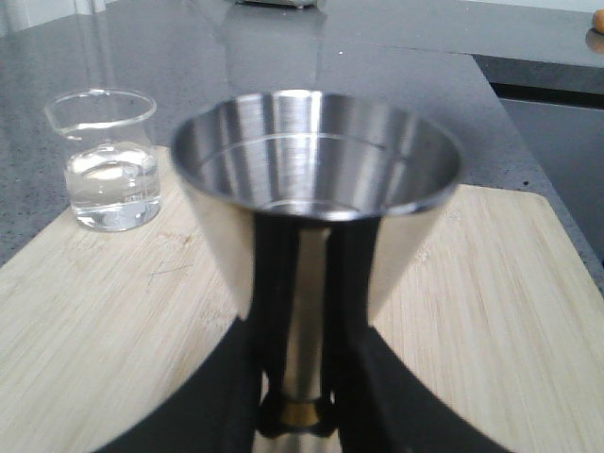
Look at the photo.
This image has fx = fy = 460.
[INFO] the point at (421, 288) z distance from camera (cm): 22.2
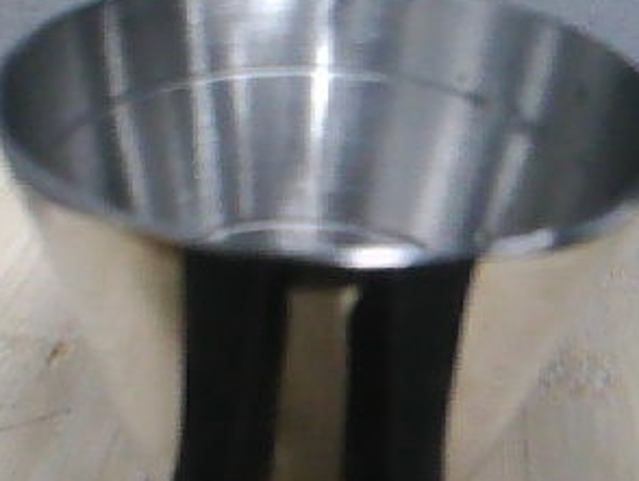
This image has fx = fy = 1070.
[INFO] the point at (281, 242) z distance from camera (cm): 9.9
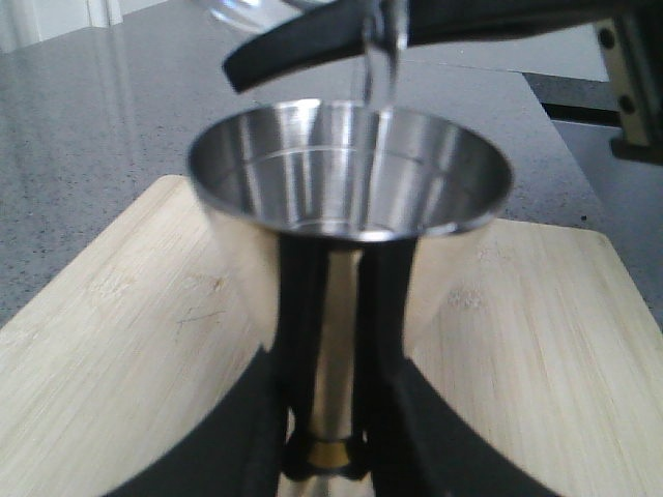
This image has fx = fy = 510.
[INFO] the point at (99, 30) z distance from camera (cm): 73.2
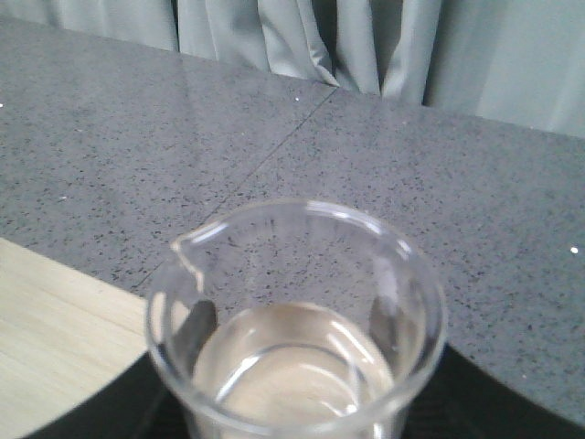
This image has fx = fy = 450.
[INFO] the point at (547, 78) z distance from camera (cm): 39.4
